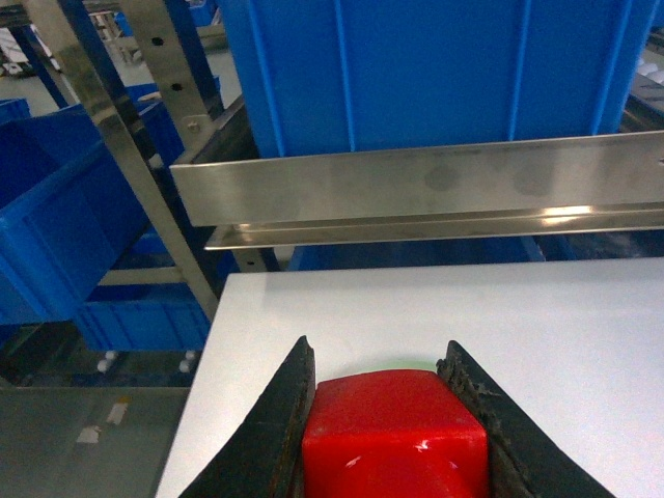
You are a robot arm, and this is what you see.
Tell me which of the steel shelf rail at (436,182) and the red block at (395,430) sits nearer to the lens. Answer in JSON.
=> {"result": "red block"}
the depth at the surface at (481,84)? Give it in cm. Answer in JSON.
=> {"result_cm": 31.9}
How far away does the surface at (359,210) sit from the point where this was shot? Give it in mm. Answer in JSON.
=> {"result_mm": 401}
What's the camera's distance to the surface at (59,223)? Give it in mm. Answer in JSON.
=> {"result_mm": 540}
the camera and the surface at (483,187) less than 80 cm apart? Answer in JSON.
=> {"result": true}
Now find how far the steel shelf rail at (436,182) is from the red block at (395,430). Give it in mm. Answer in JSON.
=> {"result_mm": 326}
